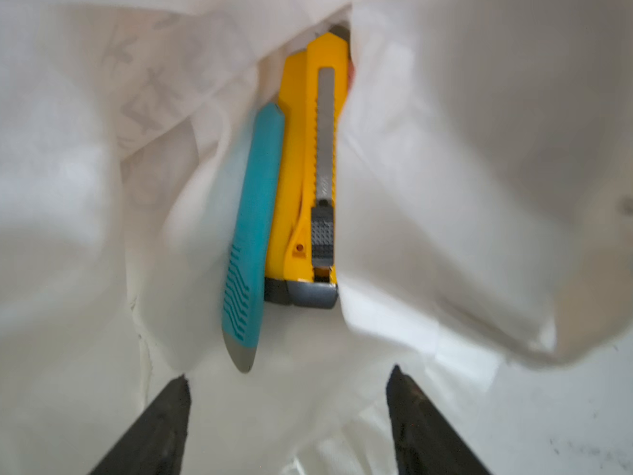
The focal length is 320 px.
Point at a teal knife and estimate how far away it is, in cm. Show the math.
Pixel: (251, 231)
Opposite edges: (233, 234), (269, 239)
Apparent size = √((269 - 233)² + (239 - 234)²) = 36 px
Actual size ≈ 2.2 cm
Depth = focal length × actual size / apparent size = 320 × 2.2 / 36 = 19.6 cm
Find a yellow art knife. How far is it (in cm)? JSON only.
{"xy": [306, 171], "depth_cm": 18.7}
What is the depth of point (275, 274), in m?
0.194
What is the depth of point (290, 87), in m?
0.190
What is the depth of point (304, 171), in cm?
18.9
